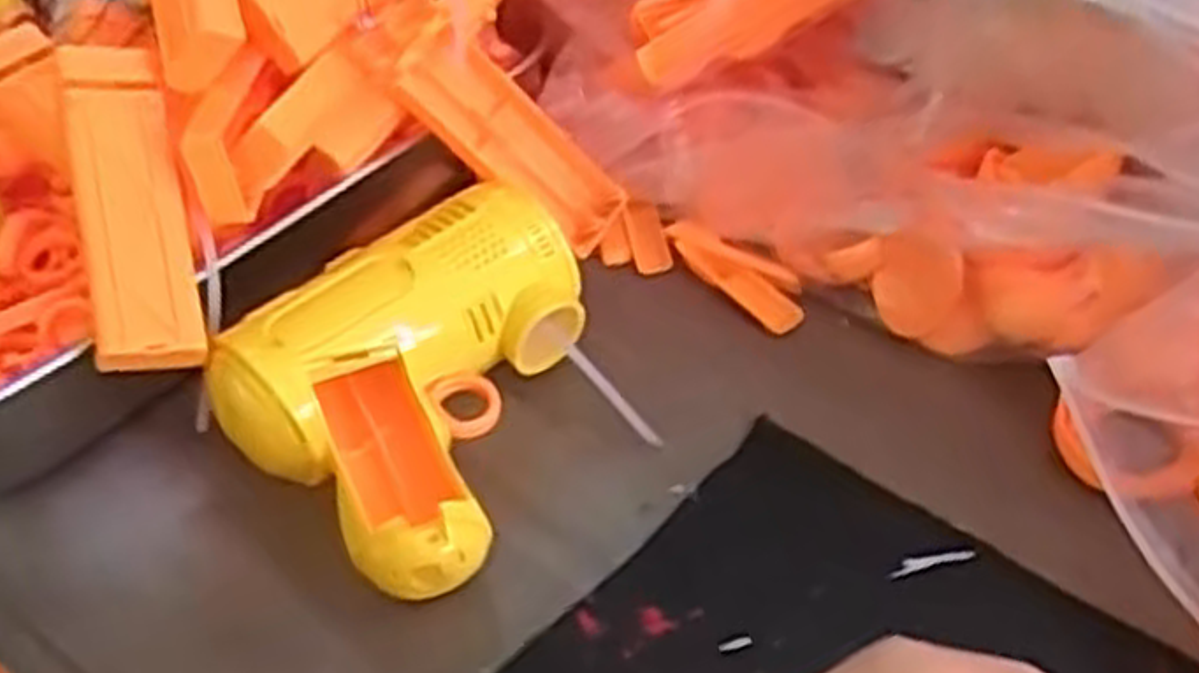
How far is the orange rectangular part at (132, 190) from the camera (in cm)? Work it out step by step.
Edges: (108, 47), (154, 371)
True size ≈ 10.6 cm
Apparent size = √((154 − 108)² + (371 − 47)²) = 327 px
Focal length ≈ 1290 px
Distance from the camera = focal length × true size / apparent size = 1290 × 10.6 / 327 = 41.8 cm
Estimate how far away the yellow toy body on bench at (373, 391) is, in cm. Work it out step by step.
Edges: (265, 473), (539, 204)
True size ≈ 13.2 cm
Apparent size = √((539 − 265)² + (473 − 204)²) = 384 px
Distance from the camera = focal length × true size / apparent size = 1290 × 13.2 / 384 = 44.3 cm
